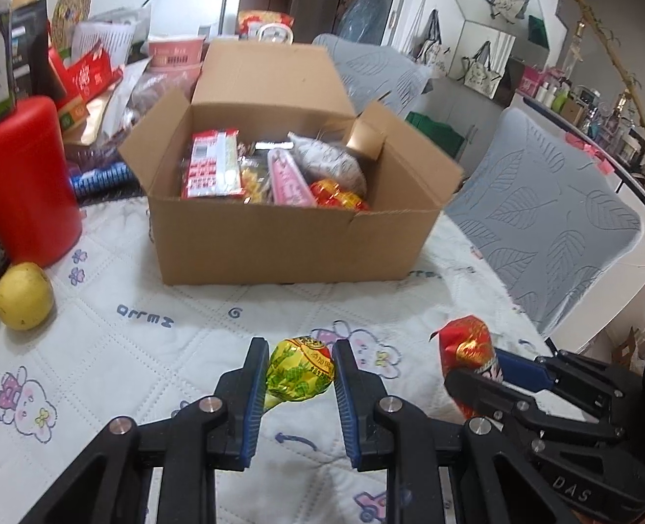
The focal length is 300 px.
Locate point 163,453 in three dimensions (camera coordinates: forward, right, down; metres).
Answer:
(0.058, -0.040, 0.050)

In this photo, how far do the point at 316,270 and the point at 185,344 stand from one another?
4.76 inches

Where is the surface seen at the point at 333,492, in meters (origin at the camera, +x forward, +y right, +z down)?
(0.148, 0.011, 0.144)

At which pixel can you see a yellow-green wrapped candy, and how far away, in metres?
(298, 370), 0.104 metres

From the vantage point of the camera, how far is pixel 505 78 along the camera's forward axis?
190.1 cm

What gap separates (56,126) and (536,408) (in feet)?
1.263

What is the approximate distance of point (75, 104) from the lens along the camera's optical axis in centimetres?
22.9

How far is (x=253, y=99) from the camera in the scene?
0.352 metres

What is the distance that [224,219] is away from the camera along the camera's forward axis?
191 mm

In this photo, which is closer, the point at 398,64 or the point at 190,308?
the point at 190,308

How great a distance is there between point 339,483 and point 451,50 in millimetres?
2468

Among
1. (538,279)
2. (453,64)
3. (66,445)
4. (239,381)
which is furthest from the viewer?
(453,64)

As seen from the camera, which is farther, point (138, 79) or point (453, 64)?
point (453, 64)

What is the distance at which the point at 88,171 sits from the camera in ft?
0.921

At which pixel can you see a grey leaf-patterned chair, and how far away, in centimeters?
(548, 226), 51.7 centimeters

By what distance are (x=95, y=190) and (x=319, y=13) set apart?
3.194m

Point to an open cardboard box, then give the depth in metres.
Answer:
[289, 241], 0.217 metres

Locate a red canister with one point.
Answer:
[21,181]

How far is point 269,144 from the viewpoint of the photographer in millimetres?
383

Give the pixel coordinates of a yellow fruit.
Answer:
(23, 294)

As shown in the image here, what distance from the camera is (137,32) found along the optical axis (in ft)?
1.126

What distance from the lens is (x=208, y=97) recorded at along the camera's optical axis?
0.334 meters
